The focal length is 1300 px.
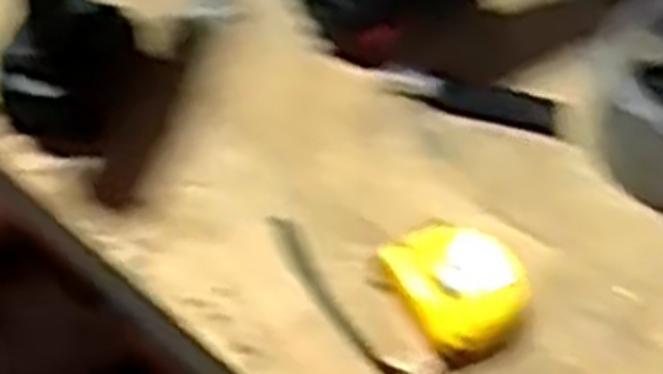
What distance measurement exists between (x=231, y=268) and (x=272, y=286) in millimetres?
26

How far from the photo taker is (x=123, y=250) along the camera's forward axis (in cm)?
74.0

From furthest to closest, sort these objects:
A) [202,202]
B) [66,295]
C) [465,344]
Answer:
[66,295]
[202,202]
[465,344]

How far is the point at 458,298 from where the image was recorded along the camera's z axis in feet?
2.307

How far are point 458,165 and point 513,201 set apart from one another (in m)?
0.042

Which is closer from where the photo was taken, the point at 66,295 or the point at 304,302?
the point at 304,302

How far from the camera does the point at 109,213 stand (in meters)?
0.757

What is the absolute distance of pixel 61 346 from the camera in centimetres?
128.9

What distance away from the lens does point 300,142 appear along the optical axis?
79.9cm

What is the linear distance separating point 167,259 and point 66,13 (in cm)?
16.3

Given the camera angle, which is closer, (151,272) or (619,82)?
(151,272)

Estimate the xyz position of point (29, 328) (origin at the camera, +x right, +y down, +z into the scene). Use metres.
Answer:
(-0.302, 0.142, 1.287)

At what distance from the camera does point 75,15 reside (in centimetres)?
78.1

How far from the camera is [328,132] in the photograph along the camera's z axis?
802mm

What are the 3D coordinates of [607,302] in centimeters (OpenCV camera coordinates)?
(15.4, 6.5, 73.6)

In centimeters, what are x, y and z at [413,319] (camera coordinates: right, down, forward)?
(4.5, 7.2, 71.0)

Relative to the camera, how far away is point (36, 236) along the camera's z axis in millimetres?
1257

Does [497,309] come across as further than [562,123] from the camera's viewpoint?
No

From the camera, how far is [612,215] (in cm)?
77.8

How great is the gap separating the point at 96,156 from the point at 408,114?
194 mm

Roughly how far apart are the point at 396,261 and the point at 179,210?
13.5 cm

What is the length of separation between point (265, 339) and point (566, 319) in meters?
0.168

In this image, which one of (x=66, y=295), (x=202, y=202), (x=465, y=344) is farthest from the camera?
(x=66, y=295)
